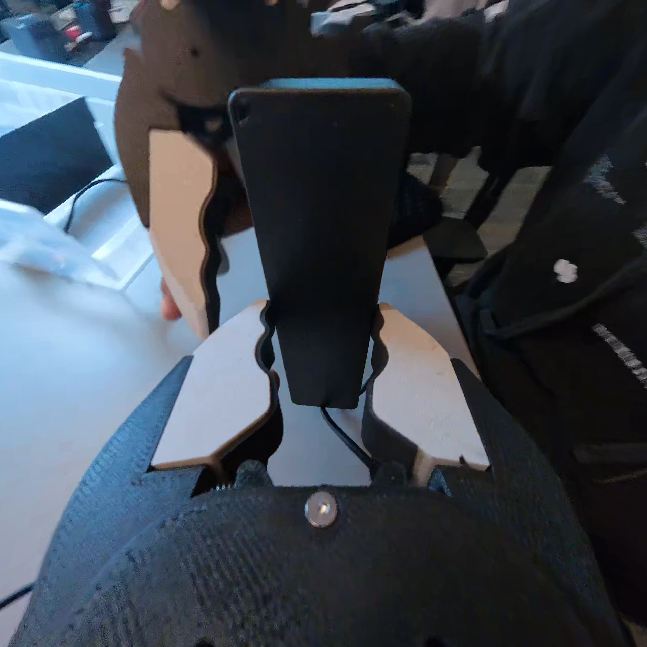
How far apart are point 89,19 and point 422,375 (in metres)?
1.002

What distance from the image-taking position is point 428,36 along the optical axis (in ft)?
0.789

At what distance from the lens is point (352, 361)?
0.457ft

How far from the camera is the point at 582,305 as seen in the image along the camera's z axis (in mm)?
199

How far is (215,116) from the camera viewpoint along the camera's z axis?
0.119 m

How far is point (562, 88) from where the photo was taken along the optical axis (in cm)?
23.4

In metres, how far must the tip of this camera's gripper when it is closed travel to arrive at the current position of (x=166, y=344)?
0.181

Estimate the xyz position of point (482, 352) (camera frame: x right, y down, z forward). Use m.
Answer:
(0.156, 0.028, 0.266)

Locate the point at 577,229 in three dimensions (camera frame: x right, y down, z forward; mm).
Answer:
(199, -74, 213)

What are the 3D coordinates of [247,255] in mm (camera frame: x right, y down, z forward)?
(-88, -79, 315)

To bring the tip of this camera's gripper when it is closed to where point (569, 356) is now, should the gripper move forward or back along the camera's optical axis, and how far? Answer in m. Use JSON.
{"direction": "forward", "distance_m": 0.063}

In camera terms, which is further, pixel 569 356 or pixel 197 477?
pixel 569 356

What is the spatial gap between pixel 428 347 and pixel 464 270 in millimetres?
392

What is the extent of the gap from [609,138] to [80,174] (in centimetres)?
53.2

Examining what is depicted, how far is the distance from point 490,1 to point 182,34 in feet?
2.450

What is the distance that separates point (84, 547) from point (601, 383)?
0.901 feet

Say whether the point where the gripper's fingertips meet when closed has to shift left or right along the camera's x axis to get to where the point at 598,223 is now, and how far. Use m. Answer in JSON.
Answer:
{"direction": "right", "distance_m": 0.202}

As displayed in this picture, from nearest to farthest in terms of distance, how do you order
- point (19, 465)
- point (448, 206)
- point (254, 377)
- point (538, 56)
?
point (254, 377), point (19, 465), point (538, 56), point (448, 206)

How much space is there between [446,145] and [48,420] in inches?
18.00

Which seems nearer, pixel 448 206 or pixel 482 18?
pixel 482 18

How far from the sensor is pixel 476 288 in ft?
1.023

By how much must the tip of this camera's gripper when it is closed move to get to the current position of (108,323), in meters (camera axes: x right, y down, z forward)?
(-0.202, 0.009, 0.111)

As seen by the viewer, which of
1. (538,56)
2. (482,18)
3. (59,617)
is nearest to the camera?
(59,617)

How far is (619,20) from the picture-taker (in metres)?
0.201

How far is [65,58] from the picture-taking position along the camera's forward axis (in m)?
0.544

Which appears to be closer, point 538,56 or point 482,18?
point 538,56

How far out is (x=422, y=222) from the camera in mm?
345
